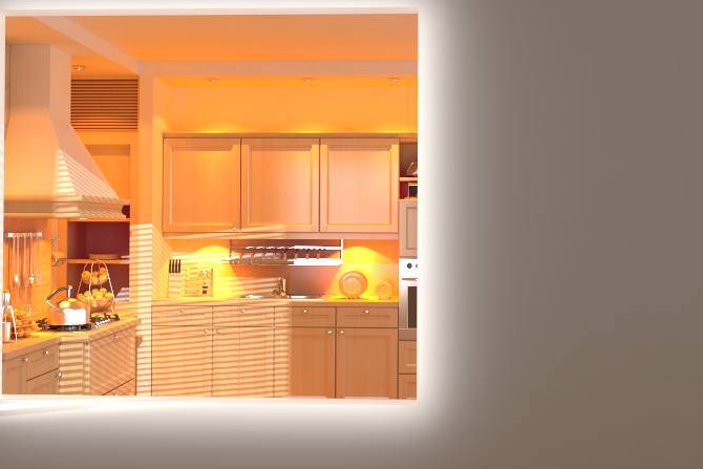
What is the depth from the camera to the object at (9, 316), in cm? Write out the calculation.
Edge pixels: (7, 290), (7, 342)
Physical span across the view ≈ 27.4 cm
Span in the image = 342 - 290 = 52 px
Focal length ≈ 930 px
Distance from the camera = focal length * physical span / span in the image = 930 * 27.4 / 52 = 490.0 cm
